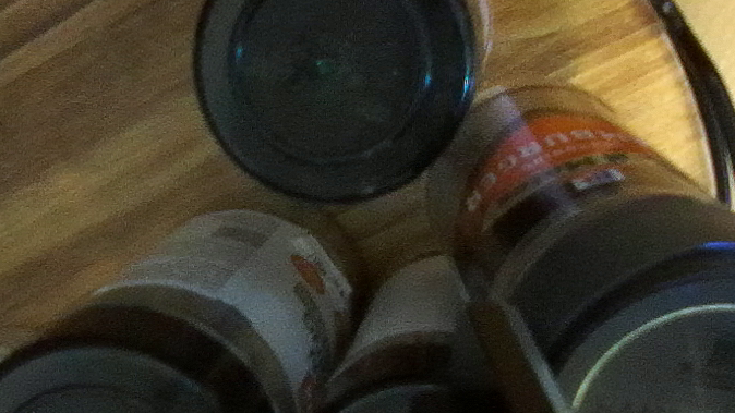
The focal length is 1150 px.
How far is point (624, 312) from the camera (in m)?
0.138
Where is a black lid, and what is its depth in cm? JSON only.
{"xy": [338, 28], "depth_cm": 17.5}
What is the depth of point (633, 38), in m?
0.267
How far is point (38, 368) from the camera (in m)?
0.187
